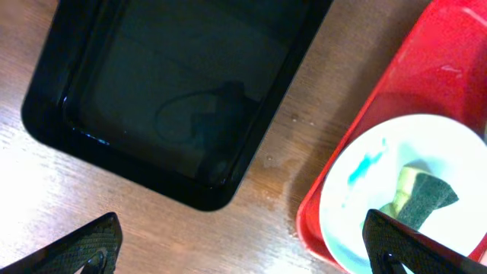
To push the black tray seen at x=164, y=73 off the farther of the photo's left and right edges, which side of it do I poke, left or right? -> Left
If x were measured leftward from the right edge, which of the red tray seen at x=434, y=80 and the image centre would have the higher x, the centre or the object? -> The centre
